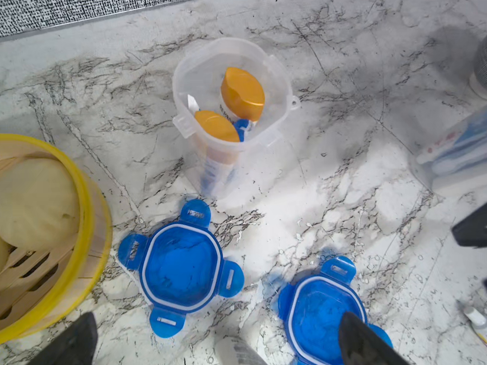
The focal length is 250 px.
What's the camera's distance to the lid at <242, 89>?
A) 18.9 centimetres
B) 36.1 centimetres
A) 18.9 centimetres
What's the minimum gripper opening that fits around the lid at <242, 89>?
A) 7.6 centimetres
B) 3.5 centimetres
B) 3.5 centimetres
